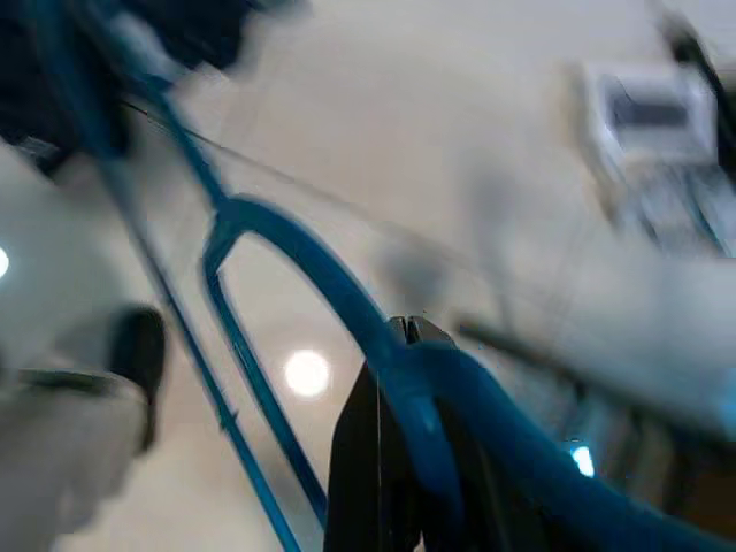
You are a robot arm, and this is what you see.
how far away is pixel (166, 478) from the camera in this shot
Answer in mm. -> 602 mm
For this image, is pixel (614, 138) less than 1200 mm away from the camera? -> Yes
Does pixel (507, 326) sit beyond the 2000 mm mark from the camera? -> No
Estimate depth: pixel (470, 274). Answer in mm. -> 747 mm
What is the distance between the camera and pixel (347, 225)? Answer in mm. -> 688 mm
Tell me the distance between the camera and pixel (687, 175). Answer in mm. -> 769 mm
For the log: distance between pixel (687, 175) and pixel (541, 326)? Answer in mm. -> 347 mm
